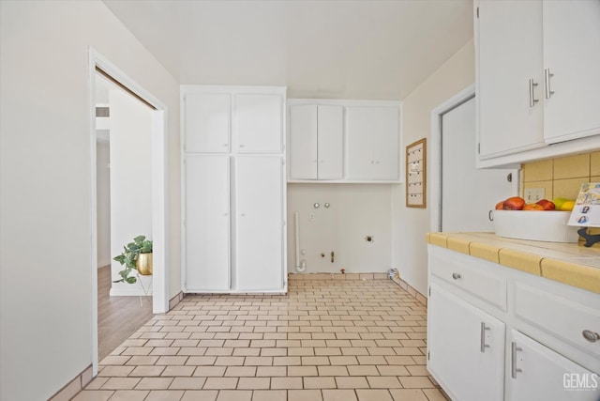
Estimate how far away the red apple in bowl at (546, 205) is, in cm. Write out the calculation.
Endpoints: (535, 203), (554, 203)
True size ≈ 9.3 cm
Size in pixels = 554 - 535 = 19 px
Focal length ≈ 310 px
Depth = focal length · true size / size in pixels = 310 · 9.3 / 19 = 151.7 cm
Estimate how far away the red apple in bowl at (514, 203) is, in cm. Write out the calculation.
Endpoints: (502, 203), (525, 203)
True size ≈ 11.9 cm
Size in pixels = 525 - 502 = 23 px
Depth = focal length · true size / size in pixels = 310 · 11.9 / 23 = 160.4 cm
